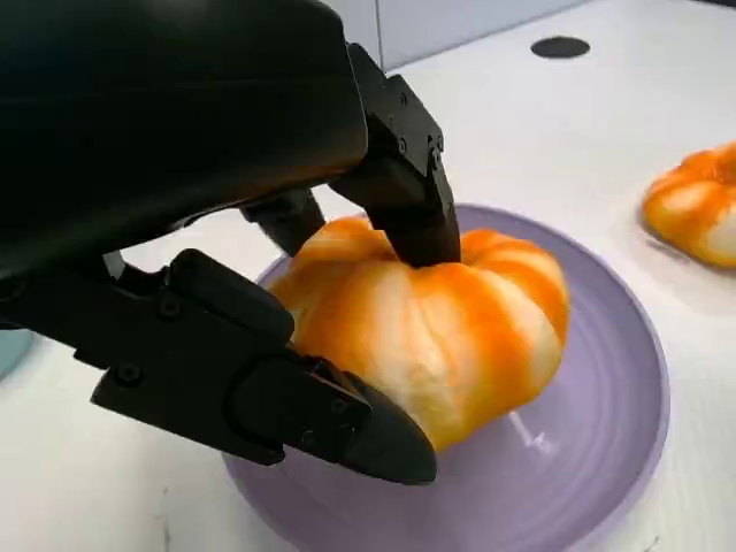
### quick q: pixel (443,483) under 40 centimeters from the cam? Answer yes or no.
yes

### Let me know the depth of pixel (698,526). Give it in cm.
17.0 centimeters

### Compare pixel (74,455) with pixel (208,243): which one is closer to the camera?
pixel (74,455)

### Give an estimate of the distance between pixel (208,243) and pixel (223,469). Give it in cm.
16.2 centimeters

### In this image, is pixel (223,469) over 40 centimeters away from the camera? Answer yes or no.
no

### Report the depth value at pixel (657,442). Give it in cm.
16.8 centimeters

